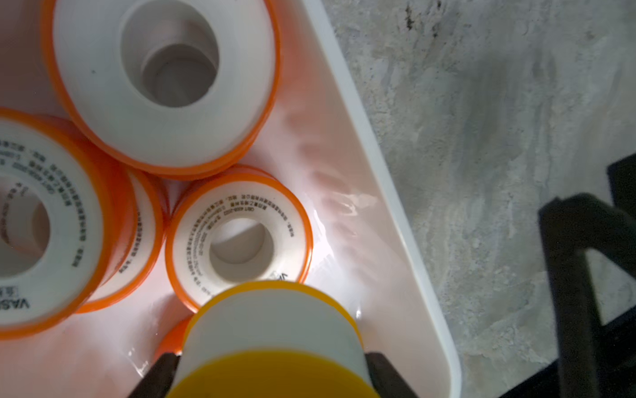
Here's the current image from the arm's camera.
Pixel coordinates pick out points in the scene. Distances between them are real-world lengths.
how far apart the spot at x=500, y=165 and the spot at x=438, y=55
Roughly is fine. roughly 0.08 m
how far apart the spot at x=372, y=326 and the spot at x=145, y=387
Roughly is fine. roughly 0.16 m
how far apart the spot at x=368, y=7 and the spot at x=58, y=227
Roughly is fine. roughly 0.18 m
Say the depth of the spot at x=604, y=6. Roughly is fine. roughly 0.22 m
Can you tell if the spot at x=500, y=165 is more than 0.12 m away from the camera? yes
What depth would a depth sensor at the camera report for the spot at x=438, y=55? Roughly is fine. roughly 0.19 m
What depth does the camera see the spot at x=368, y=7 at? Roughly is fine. roughly 0.17 m
